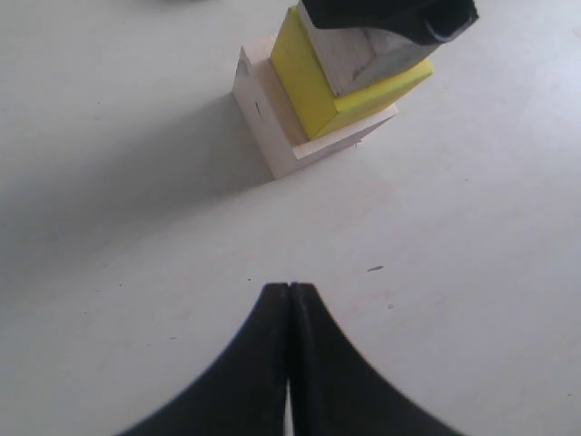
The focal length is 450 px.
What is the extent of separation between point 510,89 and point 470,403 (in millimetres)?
275

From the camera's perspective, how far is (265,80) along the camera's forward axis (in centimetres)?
28.3

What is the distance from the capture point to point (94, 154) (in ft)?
1.084

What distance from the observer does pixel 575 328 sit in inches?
15.46

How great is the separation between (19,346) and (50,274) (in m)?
0.050

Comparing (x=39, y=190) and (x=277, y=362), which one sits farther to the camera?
(x=39, y=190)

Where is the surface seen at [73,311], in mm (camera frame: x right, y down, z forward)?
(-149, 79, 313)

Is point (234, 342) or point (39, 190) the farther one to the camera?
point (39, 190)

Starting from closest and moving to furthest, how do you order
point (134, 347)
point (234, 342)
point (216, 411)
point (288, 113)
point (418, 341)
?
1. point (216, 411)
2. point (234, 342)
3. point (288, 113)
4. point (134, 347)
5. point (418, 341)

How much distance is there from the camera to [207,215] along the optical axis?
0.341 meters

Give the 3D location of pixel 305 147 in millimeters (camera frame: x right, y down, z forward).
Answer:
(11, -32, 281)

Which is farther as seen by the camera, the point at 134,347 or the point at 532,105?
the point at 532,105

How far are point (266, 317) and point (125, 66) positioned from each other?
0.304 metres

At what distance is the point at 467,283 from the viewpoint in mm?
378

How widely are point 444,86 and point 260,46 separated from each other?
0.194 meters

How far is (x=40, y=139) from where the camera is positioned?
32.4 cm

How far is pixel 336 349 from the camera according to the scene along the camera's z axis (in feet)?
0.275

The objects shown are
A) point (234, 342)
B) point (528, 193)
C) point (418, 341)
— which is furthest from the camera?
point (528, 193)

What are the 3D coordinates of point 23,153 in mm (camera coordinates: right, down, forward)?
(-189, -31, 321)

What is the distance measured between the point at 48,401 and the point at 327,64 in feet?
0.929

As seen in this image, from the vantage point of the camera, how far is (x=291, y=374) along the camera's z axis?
0.335ft

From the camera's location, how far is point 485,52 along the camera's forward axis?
0.413 m

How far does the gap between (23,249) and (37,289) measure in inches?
1.16
